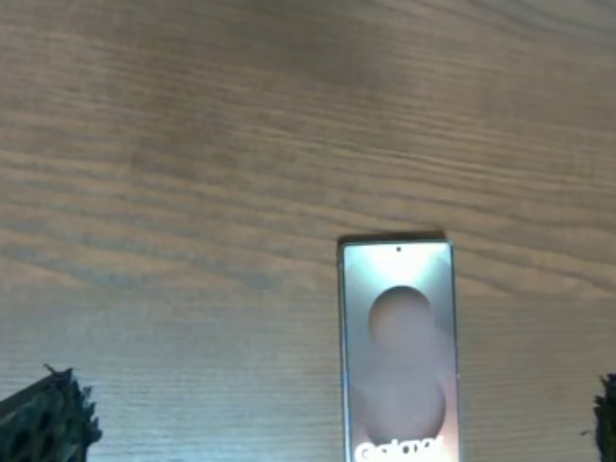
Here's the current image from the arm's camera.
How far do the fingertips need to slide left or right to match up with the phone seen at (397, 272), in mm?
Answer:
right: 40 mm
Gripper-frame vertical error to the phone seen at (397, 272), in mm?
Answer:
down: 106 mm
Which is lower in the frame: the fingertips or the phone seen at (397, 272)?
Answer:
the fingertips
